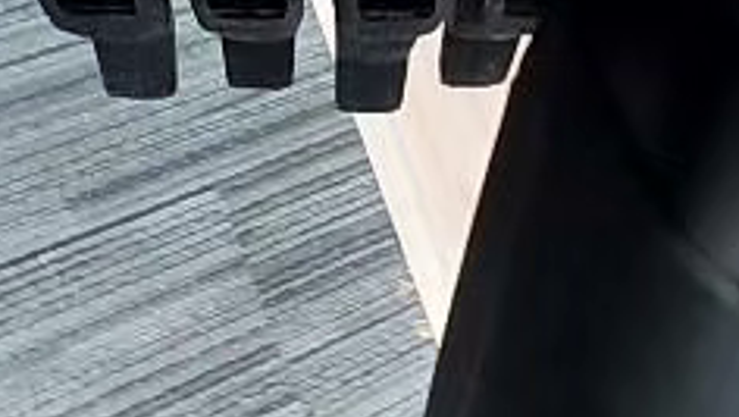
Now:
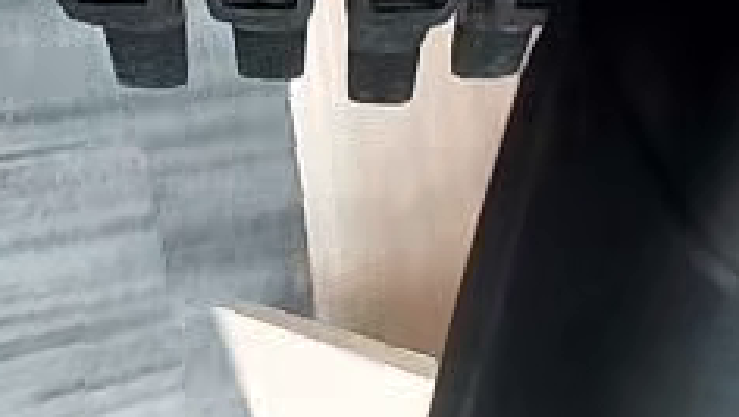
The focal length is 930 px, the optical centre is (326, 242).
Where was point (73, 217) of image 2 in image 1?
[168, 274]
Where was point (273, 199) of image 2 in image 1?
[357, 220]
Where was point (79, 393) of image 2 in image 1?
out of view
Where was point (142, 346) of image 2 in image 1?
[262, 383]
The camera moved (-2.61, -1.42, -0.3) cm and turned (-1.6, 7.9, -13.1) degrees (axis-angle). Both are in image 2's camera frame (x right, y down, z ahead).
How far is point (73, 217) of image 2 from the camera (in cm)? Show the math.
Match in image 1: (168, 274)
Lens distortion: small
Without the rotation = (168, 274) rotated by (1.6, -7.9, 13.1) degrees = (33, 196)
Disparity in x = 33 - 73 = -40 px
Pixels from centre = 33 - 326 = -293 px
Depth = (focal length * move right - pixels from centre * move ahead) / disparity = (930 * (-2.61) - (-293) * (-0.3)) / (-40) = (-2427.3 - 87.9) / (-40) = -2515.2 / (-40) = 62.9 cm
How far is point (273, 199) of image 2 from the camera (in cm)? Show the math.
Match in image 1: (357, 220)
Lens distortion: small
Without the rotation = (357, 220) rotated by (1.6, -7.9, 13.1) degrees = (237, 187)
Disparity in x = 237 - 273 = -36 px
Pixels from centre = 237 - 326 = -89 px
Depth = (focal length * move right - pixels from centre * move ahead) / disparity = (930 * (-2.61) - (-89) * (-0.3)) / (-36) = (-2427.3 - 26.7) / (-36) = -2454 / (-36) = 68.2 cm
